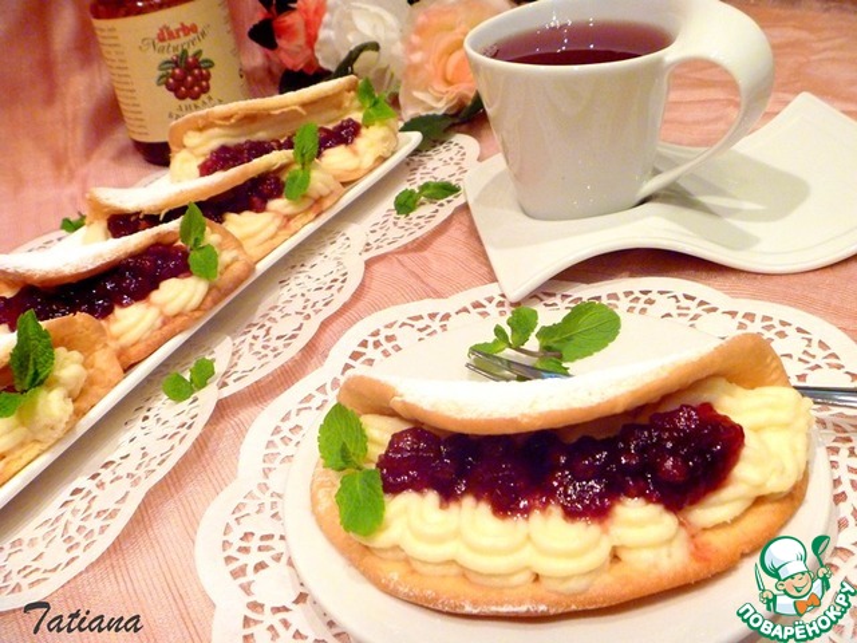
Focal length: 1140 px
(1) Along the viewing direction, how far away is the piped yellow cream at (x=620, y=527)?
Solution: Approx. 28.5 cm.
(2) Which of these is closer to the viewer: the mint sprig at (x=557, y=335) or the pastry dessert at (x=572, y=480)?
Solution: The pastry dessert.
(3) How much distance separates the camera from the cranberry sauce at (x=573, y=465)?
Solution: Approx. 29.2 cm.
(4) What distance is the dark tea in cup from the camera at?
Solution: Approx. 42.3 cm.
(5) How long would a straight line from the mint sprig at (x=557, y=335) to the cranberry sauce at (x=573, y=465) be?
Solution: Approx. 6.0 cm.
(6) Find the real distance, not the image one, between the dark tea in cup at (x=581, y=43) and the piped yellow cream at (x=620, y=527).
Solution: Approx. 20.7 cm.
